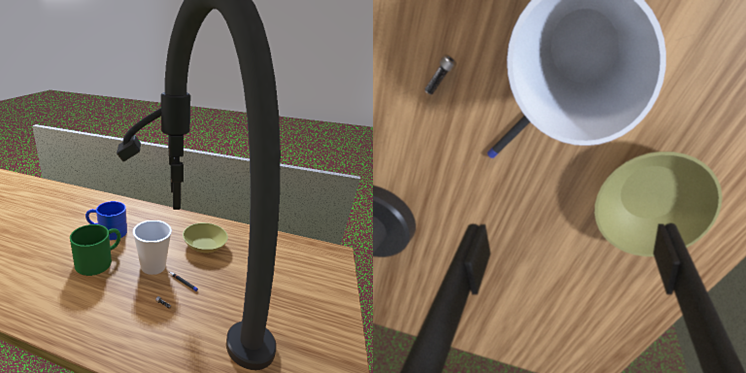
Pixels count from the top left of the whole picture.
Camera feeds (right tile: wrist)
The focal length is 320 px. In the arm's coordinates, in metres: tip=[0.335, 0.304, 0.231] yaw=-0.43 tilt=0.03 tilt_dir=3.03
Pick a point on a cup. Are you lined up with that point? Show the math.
Cup: pixel (587, 66)
Spot straight below the gripper: (576, 110)
Gap right in the picture ~ 0.008 m
Gap up in the picture ~ 0.038 m
Picture right, in the arm's axes = (cos(yaw), sin(yaw)) = (cos(-0.43), sin(-0.43)) = (0.909, -0.417)
Picture up, in the arm's axes = (-sin(yaw), cos(yaw)) = (0.417, 0.909)
Move = gap right * picture right + gap up * picture up = 0.008 * (0.909, -0.417) + 0.038 * (0.417, 0.909) = (0.023, 0.031) m
Goal = tip + move = (0.335, 0.304) + (0.023, 0.031) = (0.358, 0.335) m
Length of the move = sqrt(0.023**2 + 0.031**2) = 0.039 m
Lined up (within 0.02 m)? 0.039 >= 0.02, so no
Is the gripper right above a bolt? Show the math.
Bolt: pixel (440, 74)
Spot straight below the gripper: (576, 110)
Gap right in the picture ~ -0.115 m
Gap up in the picture ~ 0.033 m
Picture right, in the arm's axes = (cos(yaw), sin(yaw)) = (cos(-0.43), sin(-0.43)) = (0.909, -0.417)
Picture up, in the arm's axes = (-sin(yaw), cos(yaw)) = (0.417, 0.909)
Move = gap right * picture right + gap up * picture up = -0.115 * (0.909, -0.417) + 0.033 * (0.417, 0.909) = (-0.091, 0.078) m
Goal = tip + move = (0.335, 0.304) + (-0.091, 0.078) = (0.244, 0.382) m
Length of the move = sqrt((-0.091)**2 + 0.078**2) = 0.120 m
Lined up (within 0.02 m)? 0.120 >= 0.02, so no
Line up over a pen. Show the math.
Pen: pixel (508, 137)
Spot straight below the gripper: (576, 110)
Gap right in the picture ~ -0.064 m
Gap up in the picture ~ -0.023 m
Picture right, in the arm's axes = (cos(yaw), sin(yaw)) = (cos(-0.43), sin(-0.43)) = (0.909, -0.417)
Picture up, in the arm's axes = (-sin(yaw), cos(yaw)) = (0.417, 0.909)
Move = gap right * picture right + gap up * picture up = -0.064 * (0.909, -0.417) + (-0.023) * (0.417, 0.909) = (-0.068, 0.006) m
Goal = tip + move = (0.335, 0.304) + (-0.068, 0.006) = (0.267, 0.310) m
Length of the move = sqrt((-0.068)**2 + 0.006**2) = 0.068 m
Lined up before the move (within 0.02 m)? 0.068 >= 0.02, so no
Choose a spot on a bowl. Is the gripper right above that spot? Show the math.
Bowl: pixel (658, 201)
Spot straight below the gripper: (576, 110)
Gap right in the picture ~ 0.088 m
Gap up in the picture ~ -0.095 m
Picture right, in the arm's axes = (cos(yaw), sin(yaw)) = (cos(-0.43), sin(-0.43)) = (0.909, -0.417)
Picture up, in the arm's axes = (-sin(yaw), cos(yaw)) = (0.417, 0.909)
Move = gap right * picture right + gap up * picture up = 0.088 * (0.909, -0.417) + (-0.095) * (0.417, 0.909) = (0.040, -0.123) m
Goal = tip + move = (0.335, 0.304) + (0.040, -0.123) = (0.375, 0.181) m
Length of the move = sqrt(0.040**2 + (-0.123)**2) = 0.129 m
Lined up (within 0.02 m)? 0.129 >= 0.02, so no
